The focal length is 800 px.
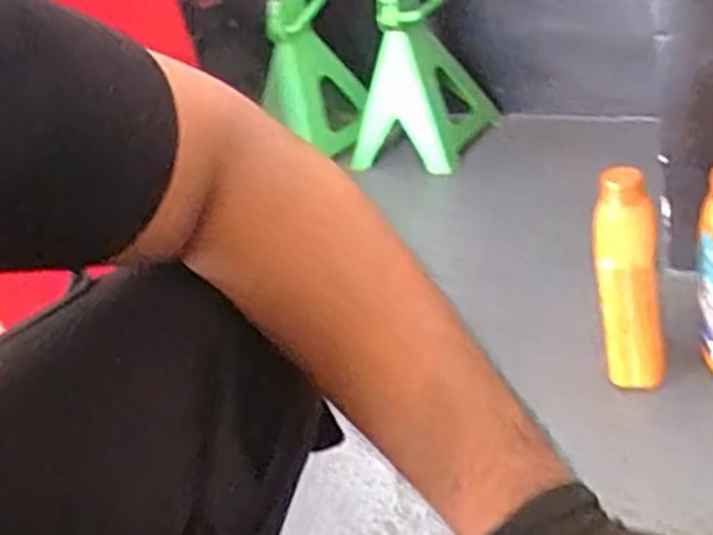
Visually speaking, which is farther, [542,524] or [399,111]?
[399,111]

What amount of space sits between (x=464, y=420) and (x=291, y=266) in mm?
100

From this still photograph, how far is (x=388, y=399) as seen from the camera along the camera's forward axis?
1.133 ft

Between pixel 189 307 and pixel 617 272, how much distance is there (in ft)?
1.86

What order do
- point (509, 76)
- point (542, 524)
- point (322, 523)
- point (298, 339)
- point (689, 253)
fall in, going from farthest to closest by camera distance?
point (509, 76) > point (689, 253) > point (322, 523) > point (298, 339) > point (542, 524)

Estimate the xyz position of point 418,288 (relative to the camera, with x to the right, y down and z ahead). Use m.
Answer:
(0.028, 0.010, 0.366)

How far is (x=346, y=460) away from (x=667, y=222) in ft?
1.64

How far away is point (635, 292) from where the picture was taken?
2.689ft

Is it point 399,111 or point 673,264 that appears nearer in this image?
point 673,264

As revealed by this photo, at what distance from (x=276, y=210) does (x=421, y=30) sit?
1.21m

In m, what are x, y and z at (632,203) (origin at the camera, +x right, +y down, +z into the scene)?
(0.283, -0.065, 0.814)

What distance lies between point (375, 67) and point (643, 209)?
2.846 feet

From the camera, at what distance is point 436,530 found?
77.2 cm

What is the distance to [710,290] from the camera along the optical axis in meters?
0.80

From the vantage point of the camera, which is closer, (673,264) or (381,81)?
(673,264)

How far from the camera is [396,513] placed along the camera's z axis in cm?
80.3

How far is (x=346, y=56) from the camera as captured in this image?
5.330 feet

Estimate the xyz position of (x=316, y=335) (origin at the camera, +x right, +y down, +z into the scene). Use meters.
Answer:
(-0.018, 0.030, 0.360)

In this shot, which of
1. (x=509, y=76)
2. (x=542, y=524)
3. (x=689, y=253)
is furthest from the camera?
(x=509, y=76)

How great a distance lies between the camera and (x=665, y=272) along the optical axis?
1044mm

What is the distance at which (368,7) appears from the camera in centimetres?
155.2

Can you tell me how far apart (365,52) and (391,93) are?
10.9cm

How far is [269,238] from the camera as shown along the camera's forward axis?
1.184 feet
